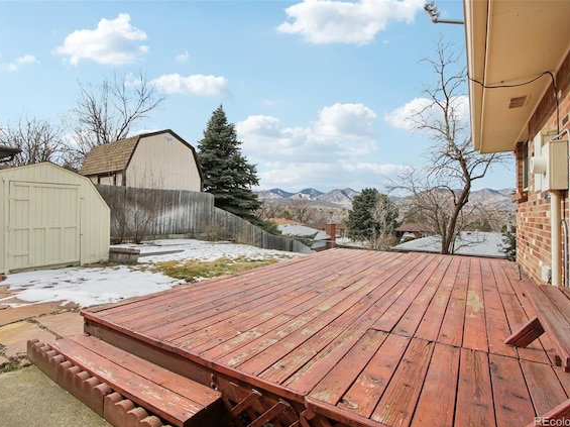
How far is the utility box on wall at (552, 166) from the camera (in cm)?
220.7
